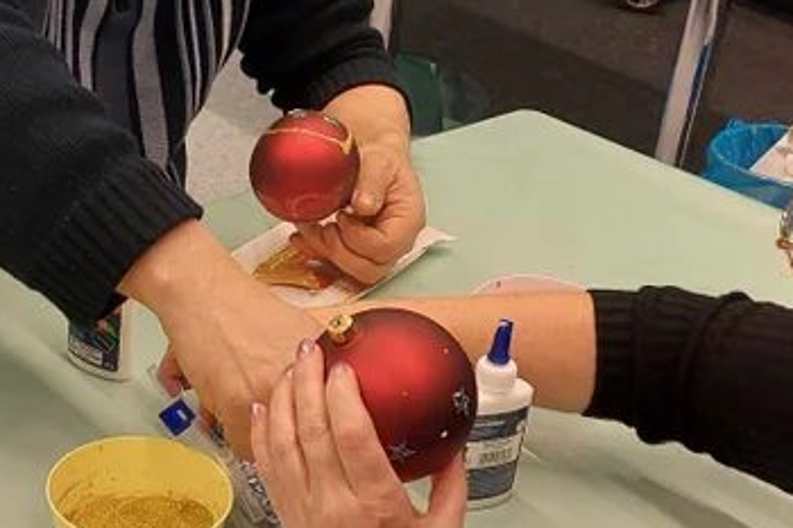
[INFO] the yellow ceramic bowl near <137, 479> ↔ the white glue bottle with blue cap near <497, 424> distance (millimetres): 223
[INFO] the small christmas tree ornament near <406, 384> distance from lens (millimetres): 992
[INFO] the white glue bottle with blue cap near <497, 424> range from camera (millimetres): 1156
